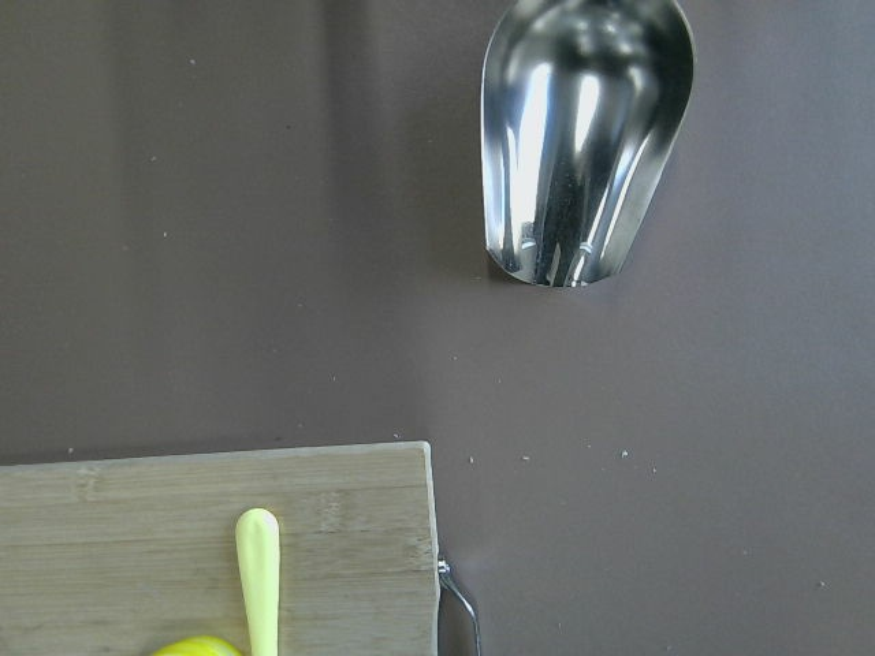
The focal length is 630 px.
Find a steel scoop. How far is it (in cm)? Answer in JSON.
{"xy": [588, 78], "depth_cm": 30.6}
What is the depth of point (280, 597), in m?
0.334
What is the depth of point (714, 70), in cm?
32.5
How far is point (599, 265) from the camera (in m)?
0.315
